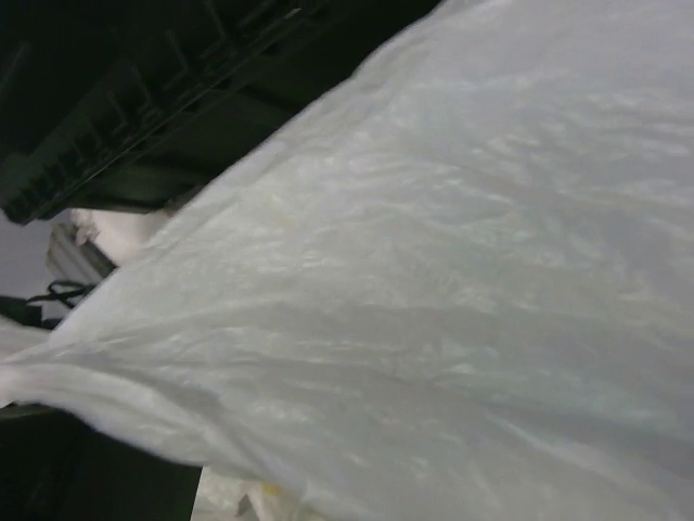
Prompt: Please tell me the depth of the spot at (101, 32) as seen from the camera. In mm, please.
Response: 159

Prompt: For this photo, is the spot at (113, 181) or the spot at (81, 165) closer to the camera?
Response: spot at (81, 165)

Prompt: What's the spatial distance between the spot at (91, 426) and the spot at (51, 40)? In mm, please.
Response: 165

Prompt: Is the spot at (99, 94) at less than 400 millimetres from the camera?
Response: Yes.

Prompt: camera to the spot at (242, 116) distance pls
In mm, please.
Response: 225

